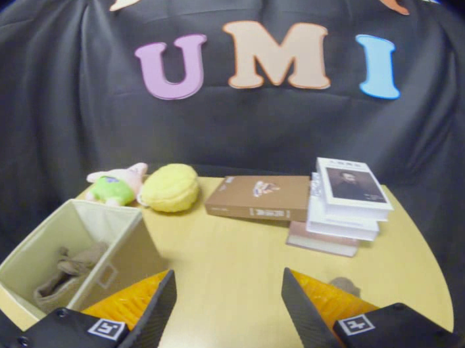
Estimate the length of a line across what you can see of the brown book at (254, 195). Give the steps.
Actual size ≈ 25.5 cm
Endpoints: (212, 193), (307, 199)
Apparent size = √((307 − 212)² + (199 − 193)²) = 95 px
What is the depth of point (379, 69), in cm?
51.6
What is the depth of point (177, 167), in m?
0.62
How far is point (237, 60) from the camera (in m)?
0.62
